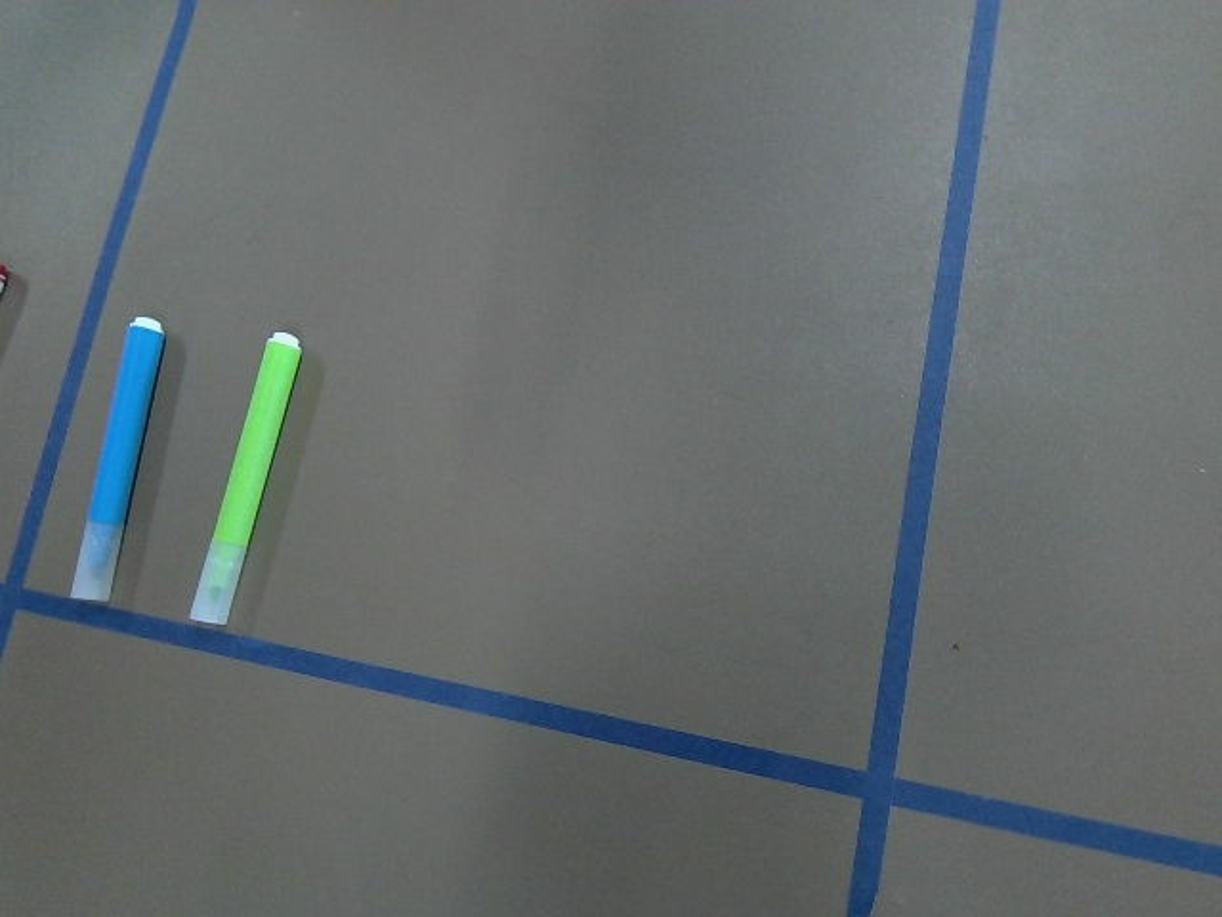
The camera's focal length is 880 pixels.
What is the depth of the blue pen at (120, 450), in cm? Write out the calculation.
Physical size ~ 13.1 cm
Edges: (89, 598), (149, 320)
Size in the image = sqrt((149 - 89)**2 + (598 - 320)**2) = 284 px
Depth = focal length * physical size / size in the image = 880 * 13.1 / 284 = 40.6 cm
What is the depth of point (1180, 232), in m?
0.357
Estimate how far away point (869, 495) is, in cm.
35.5
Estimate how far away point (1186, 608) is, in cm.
32.7
